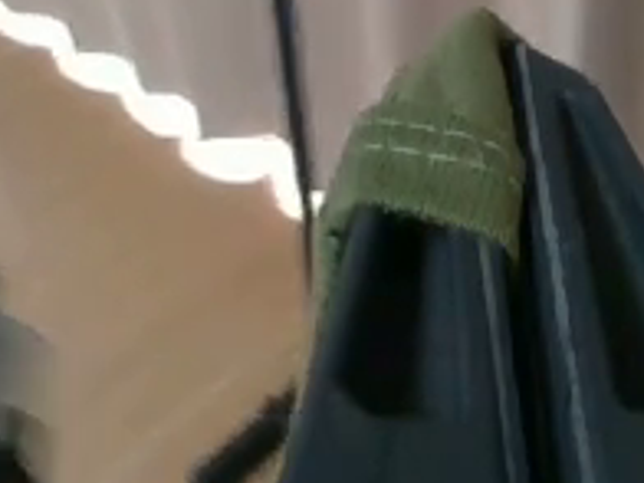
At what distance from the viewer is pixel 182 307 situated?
1.279 m

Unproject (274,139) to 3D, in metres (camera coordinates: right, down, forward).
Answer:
(-0.056, -0.128, 1.341)

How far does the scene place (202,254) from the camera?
1330 millimetres

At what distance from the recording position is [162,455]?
3.746 feet

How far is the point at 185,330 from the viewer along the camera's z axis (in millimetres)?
1254

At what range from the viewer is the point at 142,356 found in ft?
4.056

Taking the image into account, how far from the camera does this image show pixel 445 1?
38.38 inches

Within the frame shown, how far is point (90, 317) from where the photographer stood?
4.236 ft

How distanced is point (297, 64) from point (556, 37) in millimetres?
334

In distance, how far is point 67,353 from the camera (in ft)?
4.135

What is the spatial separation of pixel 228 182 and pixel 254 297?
0.207m

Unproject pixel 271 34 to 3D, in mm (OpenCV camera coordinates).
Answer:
(-54, -229, 1178)

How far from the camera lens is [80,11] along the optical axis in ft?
4.657

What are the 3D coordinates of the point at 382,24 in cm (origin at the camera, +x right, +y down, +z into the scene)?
(6.3, -22.0, 106.8)
